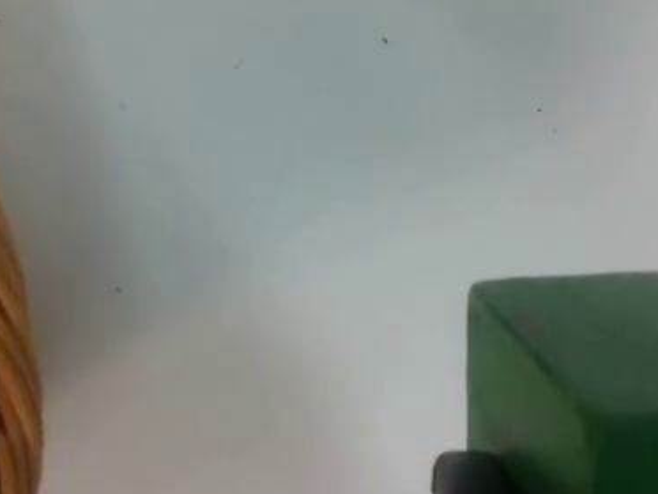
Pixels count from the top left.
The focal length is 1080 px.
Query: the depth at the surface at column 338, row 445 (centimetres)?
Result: approximately 27.8 centimetres
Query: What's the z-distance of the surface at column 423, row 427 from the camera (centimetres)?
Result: approximately 28.1 centimetres
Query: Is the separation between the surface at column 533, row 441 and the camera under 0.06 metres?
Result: no
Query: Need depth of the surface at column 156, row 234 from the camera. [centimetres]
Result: approximately 28.0 centimetres
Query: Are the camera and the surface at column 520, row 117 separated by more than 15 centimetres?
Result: yes
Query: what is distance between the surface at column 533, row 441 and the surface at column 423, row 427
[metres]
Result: approximately 0.180 metres
